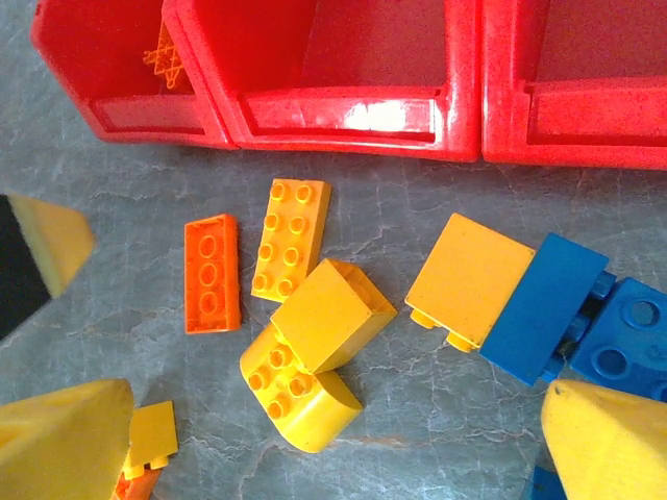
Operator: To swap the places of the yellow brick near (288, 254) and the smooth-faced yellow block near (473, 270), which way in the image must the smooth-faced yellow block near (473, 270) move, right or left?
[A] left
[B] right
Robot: [A] left
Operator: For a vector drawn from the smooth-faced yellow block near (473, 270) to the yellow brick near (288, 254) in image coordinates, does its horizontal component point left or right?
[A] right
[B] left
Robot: [B] left
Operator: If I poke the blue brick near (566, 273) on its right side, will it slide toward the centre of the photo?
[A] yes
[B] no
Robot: [A] yes
